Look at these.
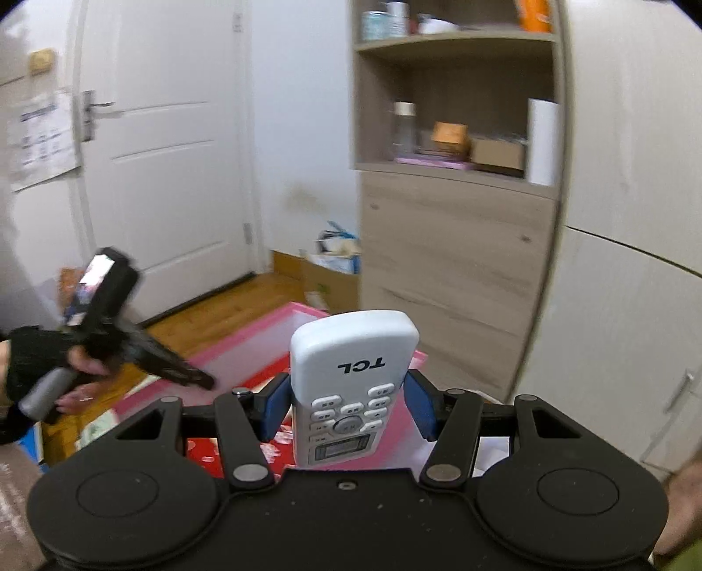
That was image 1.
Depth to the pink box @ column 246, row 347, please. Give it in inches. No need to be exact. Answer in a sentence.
I'd estimate 16in.

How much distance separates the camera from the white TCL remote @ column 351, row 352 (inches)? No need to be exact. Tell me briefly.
About 4in from the camera.

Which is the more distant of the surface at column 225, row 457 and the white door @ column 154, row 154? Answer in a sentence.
It's the white door @ column 154, row 154.

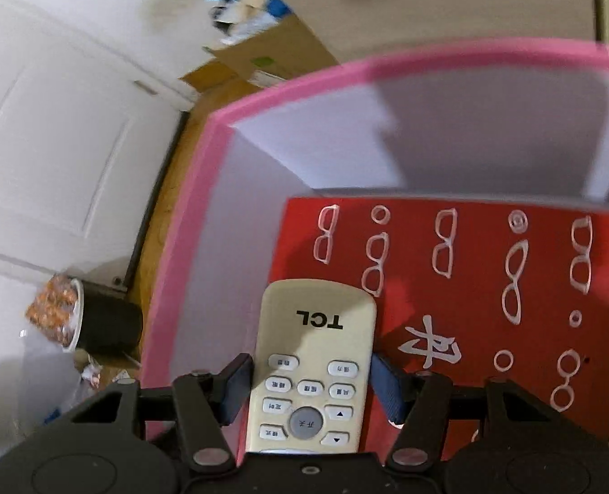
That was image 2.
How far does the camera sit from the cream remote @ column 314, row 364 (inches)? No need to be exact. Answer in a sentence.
The depth is 5in.

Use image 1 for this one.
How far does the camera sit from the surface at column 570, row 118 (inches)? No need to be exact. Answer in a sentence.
The depth is 15in.

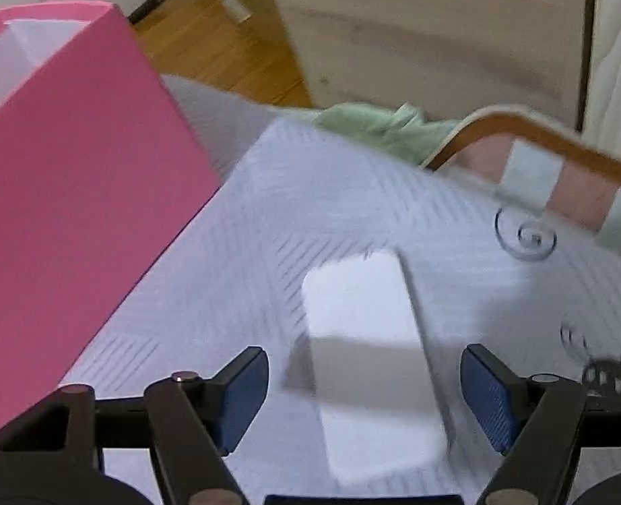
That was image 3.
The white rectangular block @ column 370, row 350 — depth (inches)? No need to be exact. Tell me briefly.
7in or so.

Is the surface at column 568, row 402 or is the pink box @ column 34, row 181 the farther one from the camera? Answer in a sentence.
I'd go with the pink box @ column 34, row 181.

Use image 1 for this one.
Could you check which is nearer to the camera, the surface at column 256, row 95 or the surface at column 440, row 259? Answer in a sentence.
The surface at column 440, row 259 is nearer.

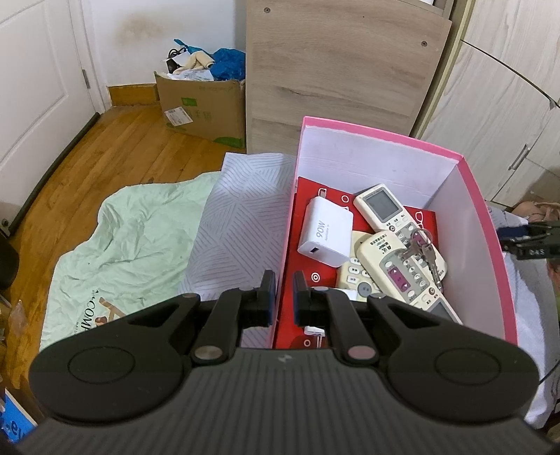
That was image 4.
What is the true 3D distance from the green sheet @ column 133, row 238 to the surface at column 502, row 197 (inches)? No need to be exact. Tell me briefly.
About 46in apart.

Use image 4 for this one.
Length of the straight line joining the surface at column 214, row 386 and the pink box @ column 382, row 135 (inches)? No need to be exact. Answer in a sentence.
I get 11in.

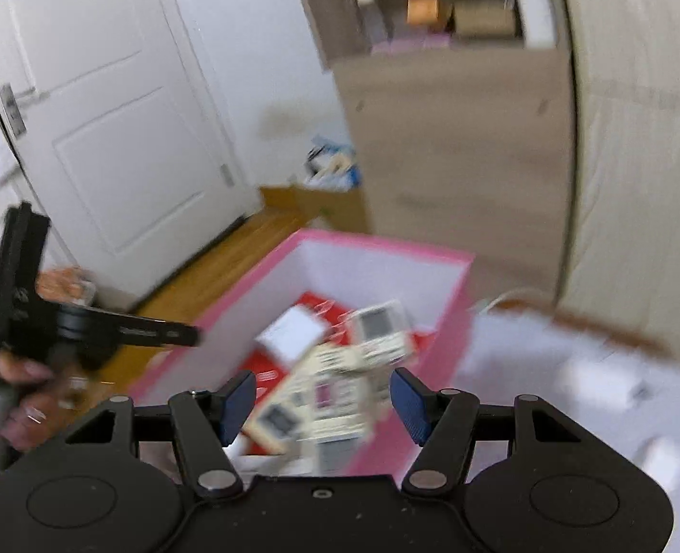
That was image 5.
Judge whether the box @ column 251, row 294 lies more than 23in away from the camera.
no

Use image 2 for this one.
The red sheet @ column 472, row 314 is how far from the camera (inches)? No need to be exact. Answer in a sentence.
The depth is 6in.

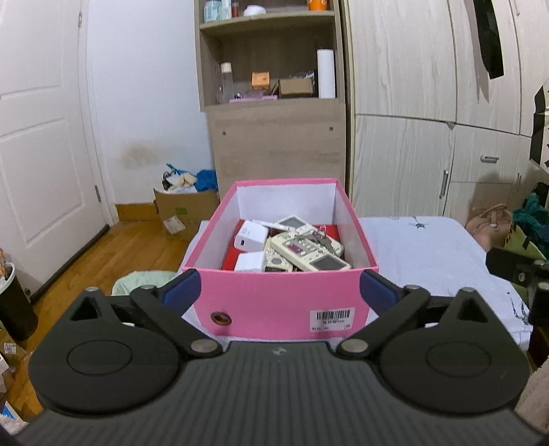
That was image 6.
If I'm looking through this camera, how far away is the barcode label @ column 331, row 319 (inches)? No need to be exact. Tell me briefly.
Looks like 10in.

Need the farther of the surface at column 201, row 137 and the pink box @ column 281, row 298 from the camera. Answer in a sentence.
I'd go with the surface at column 201, row 137.

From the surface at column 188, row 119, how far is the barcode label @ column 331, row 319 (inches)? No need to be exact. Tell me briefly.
roughly 47in

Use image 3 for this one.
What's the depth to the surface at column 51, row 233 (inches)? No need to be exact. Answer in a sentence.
The camera is 7in from the surface at column 51, row 233.

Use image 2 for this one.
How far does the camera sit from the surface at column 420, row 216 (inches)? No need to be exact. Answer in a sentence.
The camera is 7in from the surface at column 420, row 216.

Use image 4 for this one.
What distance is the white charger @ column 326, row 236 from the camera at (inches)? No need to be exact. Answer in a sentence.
That's 10in.

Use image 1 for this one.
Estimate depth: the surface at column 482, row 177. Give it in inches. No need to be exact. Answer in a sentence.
The depth is 22in.

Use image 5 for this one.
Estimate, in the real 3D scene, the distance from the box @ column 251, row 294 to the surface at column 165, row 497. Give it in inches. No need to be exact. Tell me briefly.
Somewhere around 13in.

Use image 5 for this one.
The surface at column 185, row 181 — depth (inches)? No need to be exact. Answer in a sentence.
That's 53in.

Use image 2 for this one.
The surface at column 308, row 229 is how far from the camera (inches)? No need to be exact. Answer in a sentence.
The camera is 8in from the surface at column 308, row 229.

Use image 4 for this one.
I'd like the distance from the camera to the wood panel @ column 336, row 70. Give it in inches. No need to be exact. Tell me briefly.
21in from the camera.

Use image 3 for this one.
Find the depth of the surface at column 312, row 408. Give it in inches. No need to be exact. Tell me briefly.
Approximately 7in.

